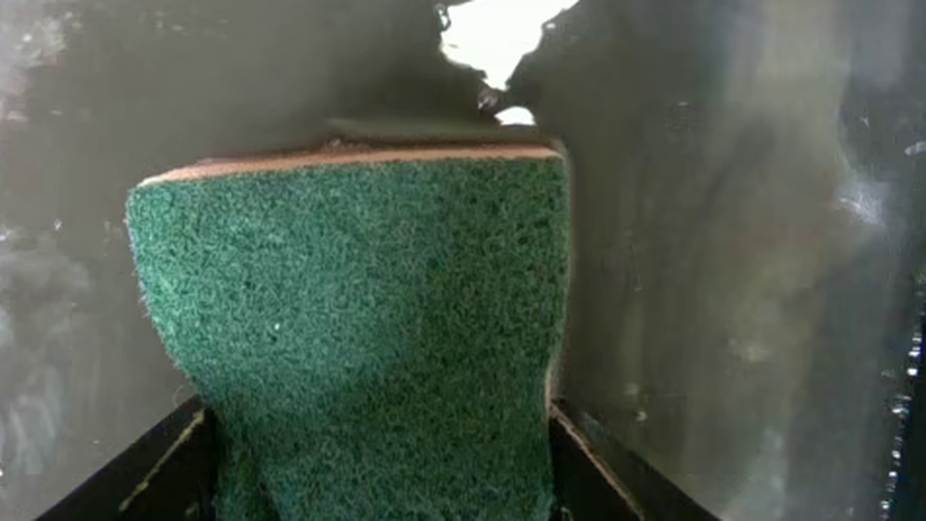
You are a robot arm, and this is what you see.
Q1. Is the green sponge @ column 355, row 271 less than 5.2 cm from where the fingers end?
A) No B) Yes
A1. B) Yes

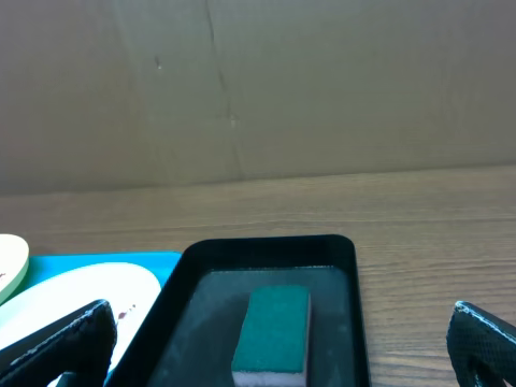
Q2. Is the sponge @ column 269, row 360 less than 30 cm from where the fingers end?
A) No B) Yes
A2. B) Yes

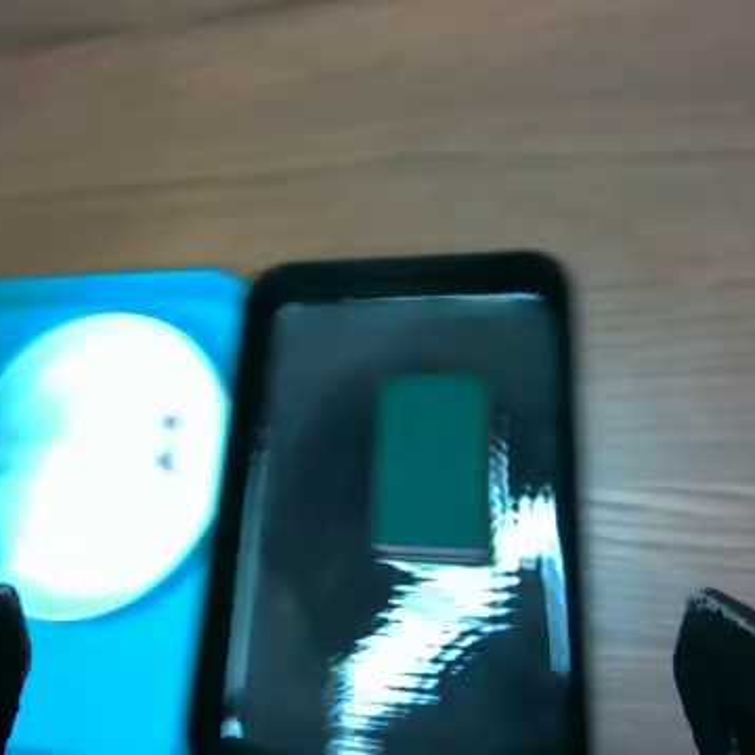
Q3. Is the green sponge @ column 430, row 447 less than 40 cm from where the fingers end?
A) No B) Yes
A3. B) Yes

